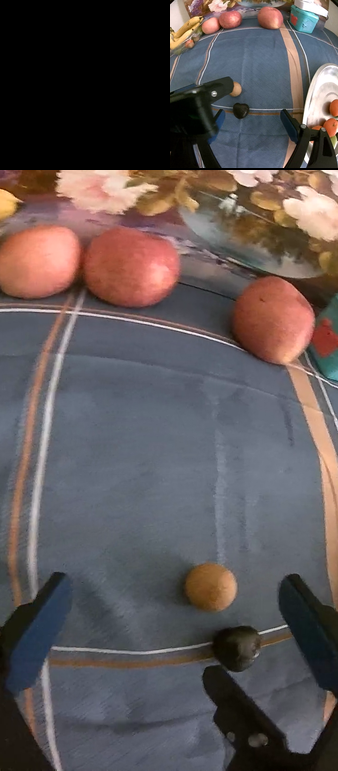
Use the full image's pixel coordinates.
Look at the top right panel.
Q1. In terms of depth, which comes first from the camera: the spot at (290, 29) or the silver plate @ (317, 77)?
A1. The silver plate @ (317, 77)

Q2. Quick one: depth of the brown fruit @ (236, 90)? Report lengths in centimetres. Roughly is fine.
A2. 12 centimetres

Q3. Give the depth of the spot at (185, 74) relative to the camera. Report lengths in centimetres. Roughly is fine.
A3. 17 centimetres

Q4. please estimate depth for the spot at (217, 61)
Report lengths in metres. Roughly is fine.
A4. 0.16 metres

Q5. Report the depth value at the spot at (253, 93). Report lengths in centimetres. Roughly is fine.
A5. 13 centimetres

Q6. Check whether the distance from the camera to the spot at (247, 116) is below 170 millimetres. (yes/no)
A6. Yes

